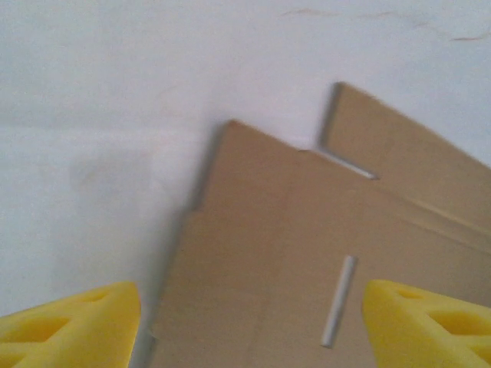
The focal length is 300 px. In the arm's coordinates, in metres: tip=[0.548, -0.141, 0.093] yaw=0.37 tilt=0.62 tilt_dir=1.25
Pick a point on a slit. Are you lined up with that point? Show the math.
Slit: pixel (337, 300)
Spot straight below the gripper: (198, 255)
Gap right in the picture ≈ 0.088 m
Gap up in the picture ≈ -0.038 m
Picture right, in the arm's axes = (cos(yaw), sin(yaw)) = (cos(0.37), sin(0.37)) = (0.932, 0.362)
Picture up, in the arm's axes = (-sin(yaw), cos(yaw)) = (-0.362, 0.932)
Move = gap right × picture right + gap up × picture up = 0.088 × (0.932, 0.362) + (-0.038) × (-0.362, 0.932) = (0.096, -0.004) m
New position = tip + move = (0.548, -0.141) + (0.096, -0.004) = (0.644, -0.145) m
Length of the move = √(0.096² + (-0.004)²) = 0.096 m
Lined up (within 0.02 m)? 0.096 ≥ 0.02, so no
